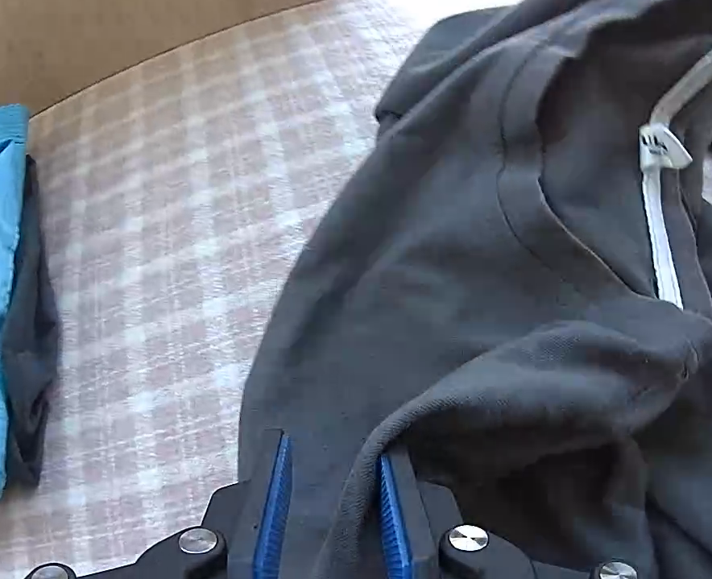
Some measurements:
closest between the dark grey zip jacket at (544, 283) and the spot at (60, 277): The dark grey zip jacket at (544, 283)
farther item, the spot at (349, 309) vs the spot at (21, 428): The spot at (21, 428)
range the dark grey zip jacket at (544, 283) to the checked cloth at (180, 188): 0.222 metres
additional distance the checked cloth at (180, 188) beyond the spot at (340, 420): 0.129 metres
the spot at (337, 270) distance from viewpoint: 0.171 metres
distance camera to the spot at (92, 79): 0.365 metres
